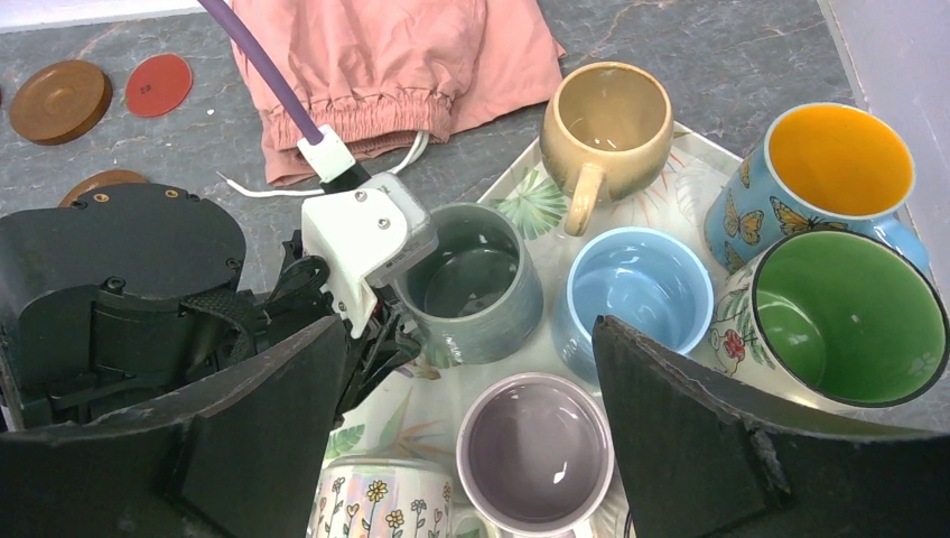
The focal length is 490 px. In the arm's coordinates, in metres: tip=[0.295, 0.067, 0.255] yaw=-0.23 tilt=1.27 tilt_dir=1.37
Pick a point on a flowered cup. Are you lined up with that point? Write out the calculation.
Flowered cup: at (384, 498)
Spot straight below the gripper: (499, 393)
Error right in the image ≈ -0.067 m
Error up in the image ≈ -0.058 m
Image right, in the arm's axes = (cos(yaw), sin(yaw)) = (cos(-0.23), sin(-0.23)) = (0.974, -0.228)
Image up, in the arm's axes = (-sin(yaw), cos(yaw)) = (0.228, 0.974)
Move = error right × image right + error up × image up = -0.067 × (0.974, -0.228) + (-0.058) × (0.228, 0.974) = (-0.078, -0.041) m
Goal = tip + move = (0.295, 0.067) + (-0.078, -0.041) = (0.217, 0.026) m
Distance to move = √((-0.078)² + (-0.041)²) = 0.088 m
Lined up (within 0.02 m)? 0.088 ≥ 0.02, so no
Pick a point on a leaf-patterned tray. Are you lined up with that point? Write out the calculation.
Leaf-patterned tray: at (403, 425)
Spot straight below the gripper: (499, 393)
Error right in the image ≈ -0.079 m
Error up in the image ≈ -0.011 m
Image right, in the arm's axes = (cos(yaw), sin(yaw)) = (cos(-0.23), sin(-0.23)) = (0.974, -0.228)
Image up, in the arm's axes = (-sin(yaw), cos(yaw)) = (0.228, 0.974)
Move = error right × image right + error up × image up = -0.079 × (0.974, -0.228) + (-0.011) × (0.228, 0.974) = (-0.079, 0.007) m
Goal = tip + move = (0.295, 0.067) + (-0.079, 0.007) = (0.216, 0.074) m
Distance to move = √((-0.079)² + 0.007²) = 0.079 m
Lined up (within 0.02 m)? 0.079 ≥ 0.02, so no
